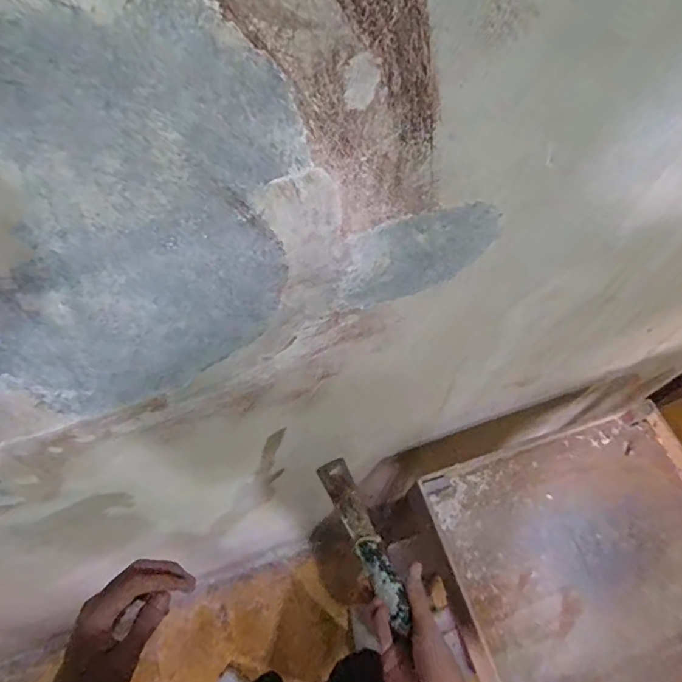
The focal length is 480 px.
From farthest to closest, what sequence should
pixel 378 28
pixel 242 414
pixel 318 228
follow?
pixel 242 414
pixel 318 228
pixel 378 28

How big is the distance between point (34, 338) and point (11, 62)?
0.624 feet

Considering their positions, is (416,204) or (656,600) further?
(656,600)

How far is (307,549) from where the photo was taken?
1.46m

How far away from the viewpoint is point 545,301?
0.58 metres

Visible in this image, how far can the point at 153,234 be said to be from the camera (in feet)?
0.94

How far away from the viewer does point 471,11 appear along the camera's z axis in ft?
0.78

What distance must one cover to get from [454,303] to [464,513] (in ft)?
1.71

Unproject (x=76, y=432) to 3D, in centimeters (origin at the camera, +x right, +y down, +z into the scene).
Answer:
(-24.6, 8.5, 44.7)

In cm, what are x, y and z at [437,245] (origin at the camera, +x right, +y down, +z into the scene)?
(8.1, -8.0, 40.4)

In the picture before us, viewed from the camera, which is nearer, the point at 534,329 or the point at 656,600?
the point at 534,329

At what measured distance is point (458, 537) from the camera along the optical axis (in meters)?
0.85

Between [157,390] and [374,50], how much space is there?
332 mm

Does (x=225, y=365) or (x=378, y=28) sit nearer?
(x=378, y=28)

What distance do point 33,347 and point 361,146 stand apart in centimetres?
25.8

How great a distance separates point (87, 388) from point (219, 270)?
16.5cm

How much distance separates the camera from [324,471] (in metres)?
0.53

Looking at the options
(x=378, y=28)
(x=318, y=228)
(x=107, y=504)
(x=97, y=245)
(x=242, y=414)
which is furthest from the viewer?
(x=107, y=504)

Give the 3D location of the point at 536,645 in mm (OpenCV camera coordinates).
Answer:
(319, 496, 784)

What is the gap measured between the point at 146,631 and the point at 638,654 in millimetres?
784

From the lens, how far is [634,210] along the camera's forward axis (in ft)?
1.54

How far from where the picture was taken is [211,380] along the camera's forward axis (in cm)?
46.0

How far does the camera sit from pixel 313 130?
265mm
